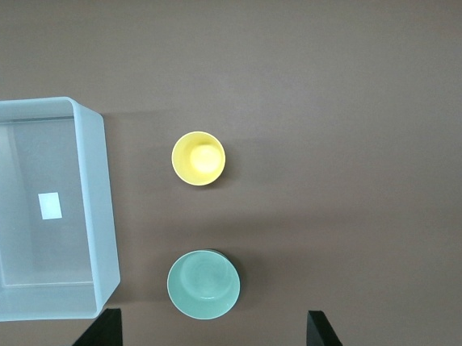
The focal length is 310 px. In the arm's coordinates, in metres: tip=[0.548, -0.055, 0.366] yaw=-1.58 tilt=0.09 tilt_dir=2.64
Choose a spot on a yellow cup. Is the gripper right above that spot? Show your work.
Yellow cup: at (198, 152)
Where the gripper would land: (239, 197)
Gap right in the picture ≈ -0.066 m
Gap up in the picture ≈ 0.077 m
Picture right, in the arm's axes = (cos(yaw), sin(yaw)) = (cos(-1.58), sin(-1.58)) = (-0.009, -1.000)
Picture up, in the arm's axes = (-sin(yaw), cos(yaw)) = (1.000, -0.009)
Move = gap right × picture right + gap up × picture up = -0.066 × (-0.009, -1.000) + 0.077 × (1.000, -0.009) = (0.078, 0.065) m
Goal = tip + move = (0.548, -0.055) + (0.078, 0.065) = (0.626, 0.010) m
Length of the move = √(0.078² + 0.065²) = 0.102 m
Lined up (within 0.02 m)? 0.102 ≥ 0.02, so no
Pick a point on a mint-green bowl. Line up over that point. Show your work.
Mint-green bowl: at (203, 282)
Where the gripper would land: (239, 197)
Gap right in the picture ≈ -0.065 m
Gap up in the picture ≈ -0.155 m
Picture right, in the arm's axes = (cos(yaw), sin(yaw)) = (cos(-1.58), sin(-1.58)) = (-0.009, -1.000)
Picture up, in the arm's axes = (-sin(yaw), cos(yaw)) = (1.000, -0.009)
Move = gap right × picture right + gap up × picture up = -0.065 × (-0.009, -1.000) + (-0.155) × (1.000, -0.009) = (-0.154, 0.066) m
Goal = tip + move = (0.548, -0.055) + (-0.154, 0.066) = (0.394, 0.011) m
Length of the move = √((-0.154)² + 0.066²) = 0.168 m
Lined up before the move (within 0.02 m)? 0.168 ≥ 0.02, so no
